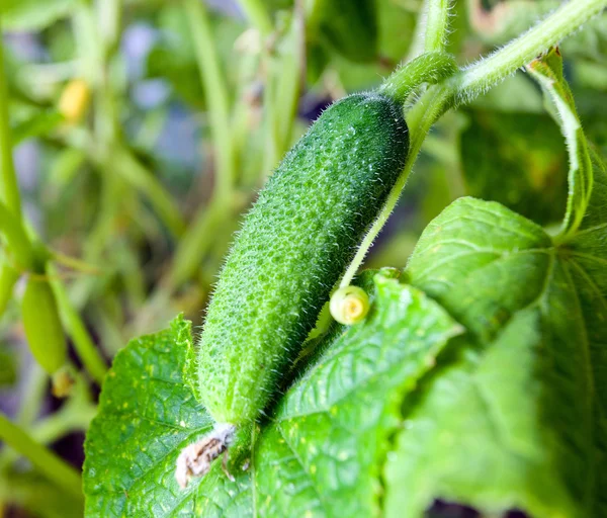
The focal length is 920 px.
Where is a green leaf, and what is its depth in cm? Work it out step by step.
Location: (510, 367)
Edges: (495, 510), (522, 219)
Apparent span = √((522 − 495)² + (510 − 219)²) = 292 px
Actual span ≈ 6.5 cm
Distance = focal length × actual span ÷ apparent span = 920 × 6.5 ÷ 292 = 20.5 cm
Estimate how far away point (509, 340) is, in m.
0.208
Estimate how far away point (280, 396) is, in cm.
24.3
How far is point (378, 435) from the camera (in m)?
0.206
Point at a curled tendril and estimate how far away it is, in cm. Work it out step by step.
Location: (349, 305)
Edges: (331, 314), (367, 295)
Apparent span = √((367 − 331)² + (314 − 295)²) = 41 px
Actual span ≈ 1.0 cm
Distance = focal length × actual span ÷ apparent span = 920 × 1.0 ÷ 41 = 22.4 cm
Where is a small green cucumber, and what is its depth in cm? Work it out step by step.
Location: (295, 251)
Edges: (210, 412), (380, 96)
Apparent span = √((380 − 210)² + (412 − 96)²) = 359 px
Actual span ≈ 9.5 cm
Distance = focal length × actual span ÷ apparent span = 920 × 9.5 ÷ 359 = 24.3 cm
